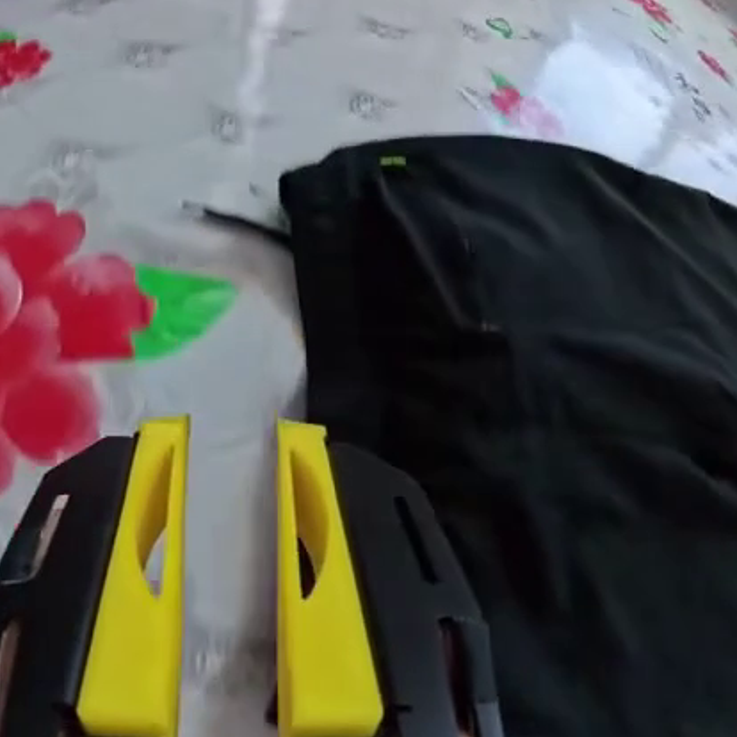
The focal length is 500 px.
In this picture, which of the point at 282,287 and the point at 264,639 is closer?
the point at 264,639

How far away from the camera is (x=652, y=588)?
0.840ft

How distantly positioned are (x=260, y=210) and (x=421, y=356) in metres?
0.14

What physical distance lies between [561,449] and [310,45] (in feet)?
1.25

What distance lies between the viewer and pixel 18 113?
0.28 metres

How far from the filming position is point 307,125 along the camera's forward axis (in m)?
0.35

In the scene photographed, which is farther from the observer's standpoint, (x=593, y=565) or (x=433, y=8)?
(x=433, y=8)

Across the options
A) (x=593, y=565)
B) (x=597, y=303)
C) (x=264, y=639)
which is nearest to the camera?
(x=264, y=639)

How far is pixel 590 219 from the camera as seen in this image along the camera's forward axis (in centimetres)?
36.7

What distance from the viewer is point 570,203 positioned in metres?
0.37

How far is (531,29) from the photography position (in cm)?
53.7

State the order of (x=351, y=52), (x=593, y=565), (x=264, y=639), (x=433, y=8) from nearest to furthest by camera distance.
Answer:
1. (x=264, y=639)
2. (x=593, y=565)
3. (x=351, y=52)
4. (x=433, y=8)

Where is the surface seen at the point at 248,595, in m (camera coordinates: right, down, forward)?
(-0.055, 0.110, 0.220)

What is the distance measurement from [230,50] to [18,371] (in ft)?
1.04

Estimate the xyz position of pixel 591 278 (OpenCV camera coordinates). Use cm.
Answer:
(15.5, -6.2, 33.2)

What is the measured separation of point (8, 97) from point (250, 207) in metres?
0.22

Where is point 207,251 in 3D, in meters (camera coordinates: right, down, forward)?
(-0.093, -0.071, 0.282)

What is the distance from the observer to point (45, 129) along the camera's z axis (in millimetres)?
283

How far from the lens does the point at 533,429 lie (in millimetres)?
265

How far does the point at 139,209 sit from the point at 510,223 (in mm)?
237

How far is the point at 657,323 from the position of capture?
0.34m

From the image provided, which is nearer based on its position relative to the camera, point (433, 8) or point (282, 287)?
point (282, 287)

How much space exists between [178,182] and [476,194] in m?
0.20
